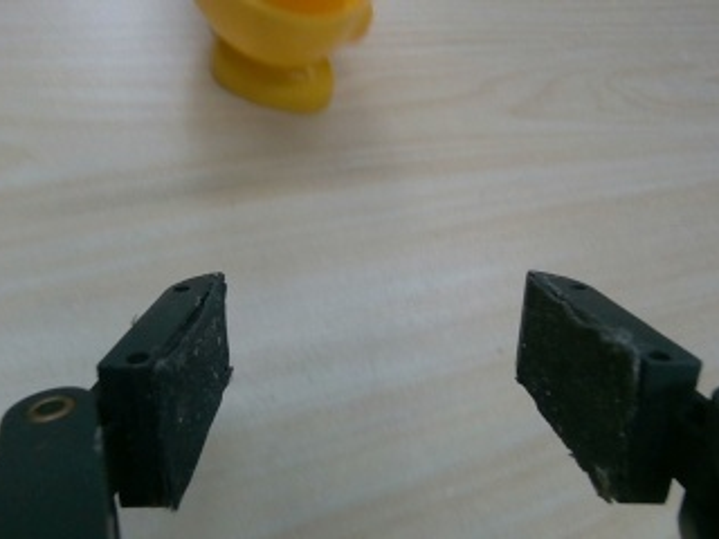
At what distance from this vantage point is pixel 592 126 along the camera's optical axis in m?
0.251

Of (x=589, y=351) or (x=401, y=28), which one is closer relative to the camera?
(x=589, y=351)

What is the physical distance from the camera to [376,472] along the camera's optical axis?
0.461 feet

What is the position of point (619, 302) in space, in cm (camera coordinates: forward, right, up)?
(19.6, 10.2, -1.3)

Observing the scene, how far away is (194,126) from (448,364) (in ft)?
0.418

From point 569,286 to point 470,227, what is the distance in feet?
0.343

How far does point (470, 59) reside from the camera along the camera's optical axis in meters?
0.252

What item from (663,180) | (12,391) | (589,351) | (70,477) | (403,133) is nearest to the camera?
(70,477)

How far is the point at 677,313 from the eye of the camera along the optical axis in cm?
20.2

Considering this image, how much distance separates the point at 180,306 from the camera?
0.083m

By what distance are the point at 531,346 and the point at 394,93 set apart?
15.9cm

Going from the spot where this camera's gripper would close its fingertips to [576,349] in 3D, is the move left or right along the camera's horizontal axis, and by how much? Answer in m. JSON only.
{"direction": "right", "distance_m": 0.032}

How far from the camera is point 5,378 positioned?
12.5 centimetres

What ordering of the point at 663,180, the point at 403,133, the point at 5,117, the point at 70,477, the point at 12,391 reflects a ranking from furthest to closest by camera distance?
1. the point at 663,180
2. the point at 403,133
3. the point at 5,117
4. the point at 12,391
5. the point at 70,477

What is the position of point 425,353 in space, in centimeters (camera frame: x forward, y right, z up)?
(16.3, 2.2, -2.8)

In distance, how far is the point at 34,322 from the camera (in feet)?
0.439

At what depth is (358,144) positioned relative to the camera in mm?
201

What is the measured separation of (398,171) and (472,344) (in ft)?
0.249

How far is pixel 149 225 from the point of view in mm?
158

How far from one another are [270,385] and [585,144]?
193 millimetres

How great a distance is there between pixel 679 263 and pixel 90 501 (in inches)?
9.36

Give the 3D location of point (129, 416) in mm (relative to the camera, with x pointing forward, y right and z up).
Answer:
(66, -32, -20)

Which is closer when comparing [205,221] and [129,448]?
[129,448]

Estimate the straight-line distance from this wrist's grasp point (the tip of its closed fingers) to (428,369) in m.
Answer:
0.056

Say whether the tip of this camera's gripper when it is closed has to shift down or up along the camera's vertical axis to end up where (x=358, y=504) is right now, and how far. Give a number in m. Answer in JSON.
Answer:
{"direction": "down", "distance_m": 0.058}

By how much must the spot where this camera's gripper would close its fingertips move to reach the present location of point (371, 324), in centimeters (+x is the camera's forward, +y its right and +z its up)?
(4.9, 0.0, -1.1)

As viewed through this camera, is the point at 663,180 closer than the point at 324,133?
No
